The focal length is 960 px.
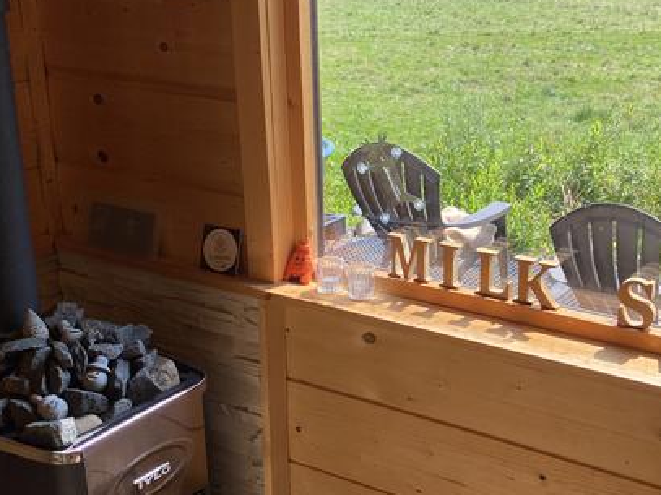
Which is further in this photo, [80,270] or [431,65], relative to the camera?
[80,270]

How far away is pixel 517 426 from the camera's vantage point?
1745mm

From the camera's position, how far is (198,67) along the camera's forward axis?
2025 millimetres

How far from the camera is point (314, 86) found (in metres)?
1.97

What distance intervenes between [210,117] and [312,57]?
0.85 feet

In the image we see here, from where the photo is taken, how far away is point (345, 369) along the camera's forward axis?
1949mm

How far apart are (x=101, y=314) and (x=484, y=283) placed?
3.19ft

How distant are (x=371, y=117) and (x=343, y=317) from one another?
1.34ft

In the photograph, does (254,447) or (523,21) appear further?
(254,447)

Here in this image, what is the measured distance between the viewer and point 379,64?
1914 mm

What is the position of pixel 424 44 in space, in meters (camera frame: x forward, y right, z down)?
(1.86, 0.18, -0.39)

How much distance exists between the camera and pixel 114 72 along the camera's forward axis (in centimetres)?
217

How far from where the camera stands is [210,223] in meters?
2.13

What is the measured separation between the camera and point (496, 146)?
1.80 meters

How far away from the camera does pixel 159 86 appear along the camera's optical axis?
2.11m

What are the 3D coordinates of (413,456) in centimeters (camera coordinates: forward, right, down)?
(191, 17, 42)

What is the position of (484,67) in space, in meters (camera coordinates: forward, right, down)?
(1.79, 0.29, -0.34)

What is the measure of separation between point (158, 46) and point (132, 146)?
0.82 ft

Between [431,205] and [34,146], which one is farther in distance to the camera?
[34,146]

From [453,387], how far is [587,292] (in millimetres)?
308

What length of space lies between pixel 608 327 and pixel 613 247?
0.47 ft
